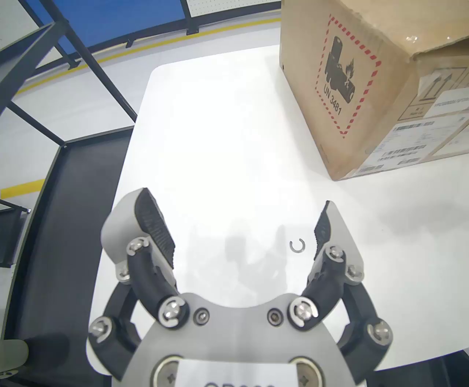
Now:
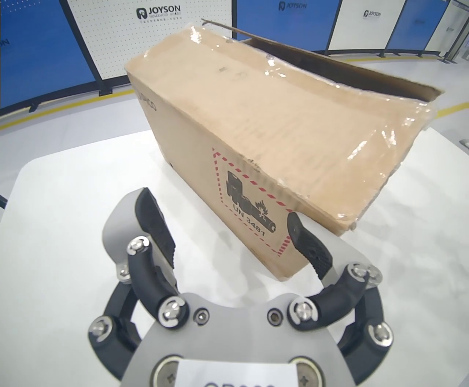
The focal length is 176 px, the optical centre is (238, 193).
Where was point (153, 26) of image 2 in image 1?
out of view
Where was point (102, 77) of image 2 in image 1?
[192, 15]
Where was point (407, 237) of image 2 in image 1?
out of view
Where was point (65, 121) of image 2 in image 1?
[158, 58]
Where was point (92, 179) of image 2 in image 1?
[212, 83]
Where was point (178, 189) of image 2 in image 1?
[290, 97]
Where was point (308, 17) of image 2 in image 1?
out of view
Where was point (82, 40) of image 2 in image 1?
out of view
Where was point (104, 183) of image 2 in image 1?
[223, 87]
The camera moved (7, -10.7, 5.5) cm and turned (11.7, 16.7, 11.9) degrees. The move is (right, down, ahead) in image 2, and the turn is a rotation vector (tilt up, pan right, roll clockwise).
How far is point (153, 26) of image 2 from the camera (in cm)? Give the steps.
In image 1: out of view, so can't triangulate
Depth ≈ 157.1 cm
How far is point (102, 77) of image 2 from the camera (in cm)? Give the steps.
In image 1: (192, 15)
Lens distortion: too large to triangulate
Depth ≈ 171.2 cm
